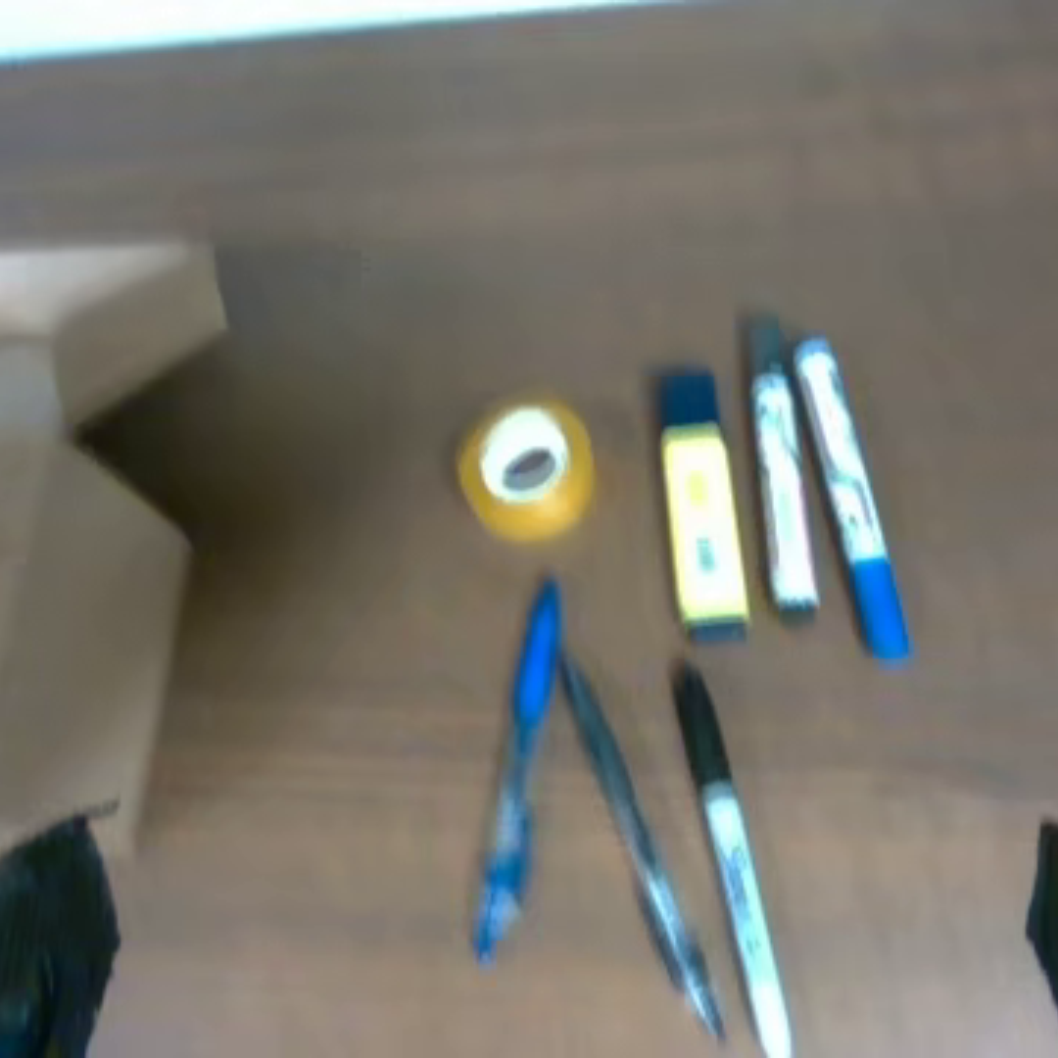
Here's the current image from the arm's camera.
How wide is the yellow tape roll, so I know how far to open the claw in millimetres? From the image, the width of the yellow tape roll is estimated at 53 millimetres.
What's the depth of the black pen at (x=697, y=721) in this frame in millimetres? The z-distance from the camera to the black pen at (x=697, y=721) is 355 millimetres.
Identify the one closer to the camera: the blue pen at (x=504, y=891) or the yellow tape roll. Of the blue pen at (x=504, y=891) and the yellow tape roll, nearest the camera position is the blue pen.
